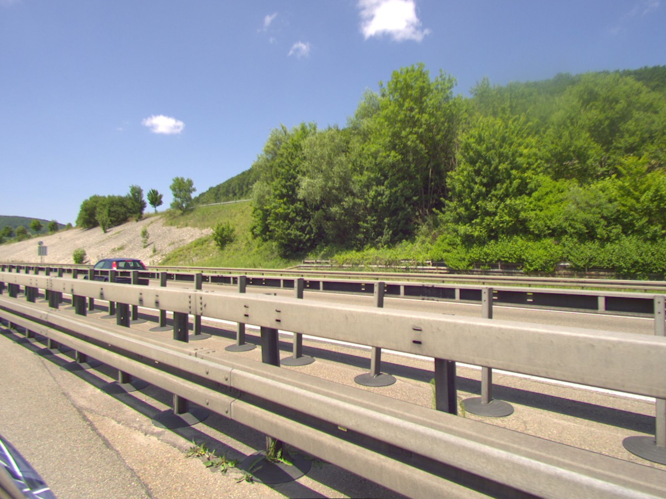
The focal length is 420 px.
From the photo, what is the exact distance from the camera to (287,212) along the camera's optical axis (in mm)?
32285

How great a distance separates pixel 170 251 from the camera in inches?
2070

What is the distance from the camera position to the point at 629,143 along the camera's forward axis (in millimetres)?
22189

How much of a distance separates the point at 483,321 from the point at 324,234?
24.2 m

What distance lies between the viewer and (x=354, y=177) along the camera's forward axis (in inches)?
1148

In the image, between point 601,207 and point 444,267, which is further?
point 444,267

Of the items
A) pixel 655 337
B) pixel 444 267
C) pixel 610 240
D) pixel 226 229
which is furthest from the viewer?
pixel 226 229

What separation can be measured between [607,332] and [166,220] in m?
71.8

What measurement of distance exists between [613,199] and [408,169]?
13004 mm

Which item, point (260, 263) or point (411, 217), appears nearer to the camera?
point (411, 217)

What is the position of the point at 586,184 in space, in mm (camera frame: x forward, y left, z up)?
(23833, -14607, 3688)

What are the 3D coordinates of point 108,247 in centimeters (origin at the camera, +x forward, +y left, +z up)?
(6858, 3687, 31)

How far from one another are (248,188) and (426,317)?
3011 centimetres

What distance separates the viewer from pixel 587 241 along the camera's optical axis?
753 inches

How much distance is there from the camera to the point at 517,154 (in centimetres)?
2217

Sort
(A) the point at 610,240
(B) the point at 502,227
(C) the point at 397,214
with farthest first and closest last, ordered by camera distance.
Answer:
1. (C) the point at 397,214
2. (B) the point at 502,227
3. (A) the point at 610,240

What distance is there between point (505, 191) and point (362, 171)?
35.3 ft

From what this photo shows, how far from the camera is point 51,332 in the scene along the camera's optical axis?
315 inches

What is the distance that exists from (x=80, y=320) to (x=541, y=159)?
23.2 metres

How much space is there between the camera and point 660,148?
23.5 m

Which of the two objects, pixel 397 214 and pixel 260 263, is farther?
pixel 260 263

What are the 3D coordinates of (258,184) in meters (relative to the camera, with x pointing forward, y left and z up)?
(37.55, 6.72, 5.72)

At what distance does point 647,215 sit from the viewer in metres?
18.0
